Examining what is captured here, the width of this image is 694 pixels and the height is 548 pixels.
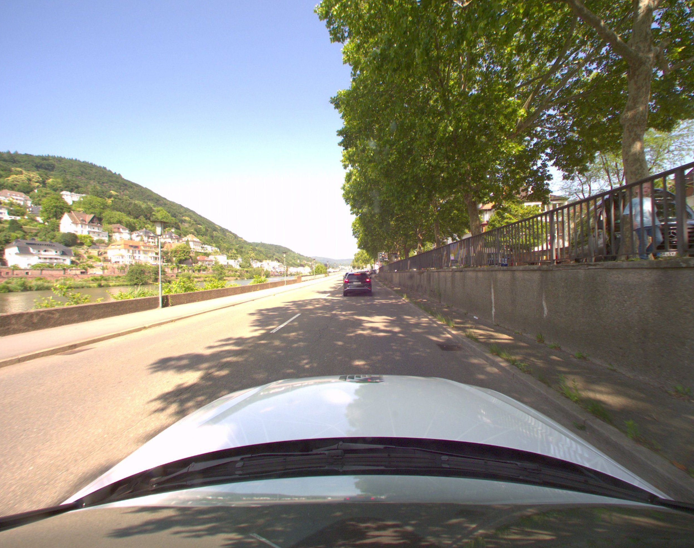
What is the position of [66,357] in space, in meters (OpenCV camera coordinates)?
(-5.69, 1.67, 5.78)

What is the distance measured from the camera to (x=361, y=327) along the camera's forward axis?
7.38 meters

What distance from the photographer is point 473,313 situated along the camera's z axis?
8039 mm

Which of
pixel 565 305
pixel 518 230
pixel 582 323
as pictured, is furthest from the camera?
pixel 518 230

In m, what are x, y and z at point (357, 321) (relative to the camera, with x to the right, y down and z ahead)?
(0.34, 1.43, 8.33)

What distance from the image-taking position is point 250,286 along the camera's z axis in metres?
24.2

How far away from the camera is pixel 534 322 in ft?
17.0

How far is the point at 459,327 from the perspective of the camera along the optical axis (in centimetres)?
627

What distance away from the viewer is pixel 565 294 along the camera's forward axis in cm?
433

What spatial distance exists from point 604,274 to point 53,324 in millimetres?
14062

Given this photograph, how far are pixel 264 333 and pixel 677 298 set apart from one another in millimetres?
7162

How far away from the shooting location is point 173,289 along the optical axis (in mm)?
16489

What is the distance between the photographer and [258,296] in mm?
19284

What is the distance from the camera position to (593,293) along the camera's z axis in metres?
3.80

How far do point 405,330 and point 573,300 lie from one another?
143 inches

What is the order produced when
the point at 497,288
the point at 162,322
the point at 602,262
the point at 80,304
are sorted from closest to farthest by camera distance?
1. the point at 602,262
2. the point at 497,288
3. the point at 162,322
4. the point at 80,304

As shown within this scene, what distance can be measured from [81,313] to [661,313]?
1464 cm

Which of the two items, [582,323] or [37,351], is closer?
[582,323]

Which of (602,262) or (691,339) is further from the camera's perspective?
(602,262)

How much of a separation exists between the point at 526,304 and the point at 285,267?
103ft

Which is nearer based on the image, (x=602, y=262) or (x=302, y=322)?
(x=602, y=262)

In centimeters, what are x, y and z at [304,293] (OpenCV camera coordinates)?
(-313, 144, 2028)

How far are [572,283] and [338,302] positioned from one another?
10412 millimetres
